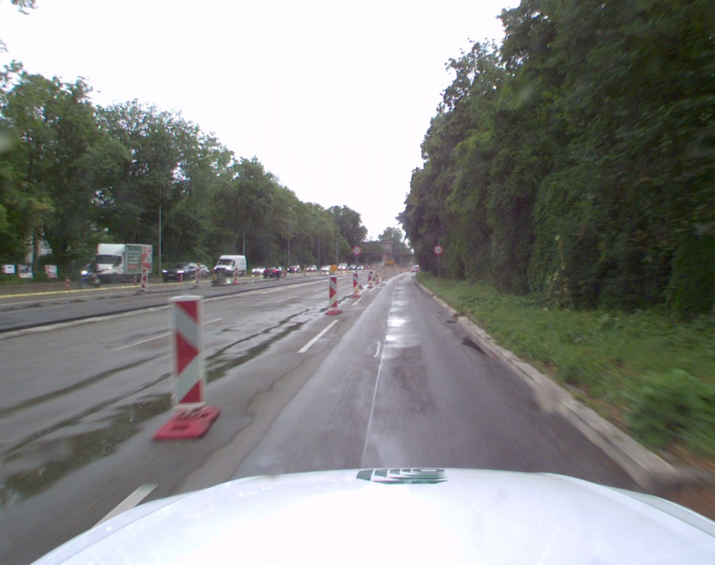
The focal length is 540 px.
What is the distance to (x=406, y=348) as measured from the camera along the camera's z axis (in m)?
10.1

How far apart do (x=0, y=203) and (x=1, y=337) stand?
2798 cm

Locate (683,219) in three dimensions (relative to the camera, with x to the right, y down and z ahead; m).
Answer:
(5.95, -1.13, 9.38)

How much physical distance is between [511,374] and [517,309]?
23.7 feet

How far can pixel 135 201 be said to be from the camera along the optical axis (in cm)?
5117

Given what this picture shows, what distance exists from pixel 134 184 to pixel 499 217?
135ft

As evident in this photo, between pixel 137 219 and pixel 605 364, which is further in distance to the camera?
pixel 137 219

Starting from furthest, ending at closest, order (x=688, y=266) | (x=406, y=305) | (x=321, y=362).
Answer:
(x=406, y=305) > (x=688, y=266) > (x=321, y=362)

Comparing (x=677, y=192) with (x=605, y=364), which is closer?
(x=605, y=364)

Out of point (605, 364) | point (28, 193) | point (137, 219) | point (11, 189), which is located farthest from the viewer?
point (137, 219)

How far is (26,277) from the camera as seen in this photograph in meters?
36.8

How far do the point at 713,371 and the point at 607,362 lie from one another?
1.58 m

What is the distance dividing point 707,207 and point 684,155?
3158 mm

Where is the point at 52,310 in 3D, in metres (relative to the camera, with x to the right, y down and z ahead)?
(-9.34, 0.83, 17.46)

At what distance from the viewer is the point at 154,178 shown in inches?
1881

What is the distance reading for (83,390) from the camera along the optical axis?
6969 mm

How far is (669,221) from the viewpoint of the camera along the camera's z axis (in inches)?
459

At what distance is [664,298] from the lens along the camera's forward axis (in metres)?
14.0

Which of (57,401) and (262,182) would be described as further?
(262,182)

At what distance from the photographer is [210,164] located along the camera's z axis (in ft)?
202

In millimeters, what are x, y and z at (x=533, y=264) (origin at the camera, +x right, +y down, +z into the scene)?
(6420, -631, 19064)

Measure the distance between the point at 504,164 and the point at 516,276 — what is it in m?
4.83

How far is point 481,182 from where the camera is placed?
2106 cm
